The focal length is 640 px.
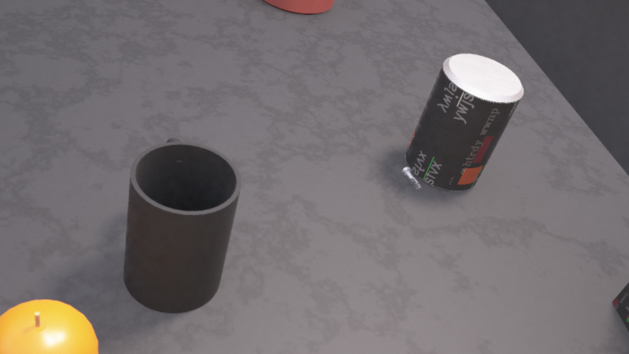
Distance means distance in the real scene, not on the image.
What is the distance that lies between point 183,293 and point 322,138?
0.829ft

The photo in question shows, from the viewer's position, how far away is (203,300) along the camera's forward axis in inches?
17.21

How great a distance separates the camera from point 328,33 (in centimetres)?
79.6

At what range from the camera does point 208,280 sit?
426mm

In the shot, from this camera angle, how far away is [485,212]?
59.8 centimetres

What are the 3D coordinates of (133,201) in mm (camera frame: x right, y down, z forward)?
(-110, 15, 386)

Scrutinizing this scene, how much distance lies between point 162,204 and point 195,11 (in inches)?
14.92

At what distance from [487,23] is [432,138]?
16.76 inches

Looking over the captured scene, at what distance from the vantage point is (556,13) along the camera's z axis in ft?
3.685

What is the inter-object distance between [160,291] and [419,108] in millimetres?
394

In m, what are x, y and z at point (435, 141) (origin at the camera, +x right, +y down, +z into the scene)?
(0.109, -0.031, 0.580)

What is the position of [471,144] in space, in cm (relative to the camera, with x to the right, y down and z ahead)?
(13.8, -2.9, 56.8)

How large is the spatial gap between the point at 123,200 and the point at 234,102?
0.180 meters

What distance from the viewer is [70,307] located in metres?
0.360

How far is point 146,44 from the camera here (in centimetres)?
67.9

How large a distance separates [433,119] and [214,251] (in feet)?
0.849

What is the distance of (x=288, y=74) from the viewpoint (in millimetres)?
701

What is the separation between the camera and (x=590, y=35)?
1.040m
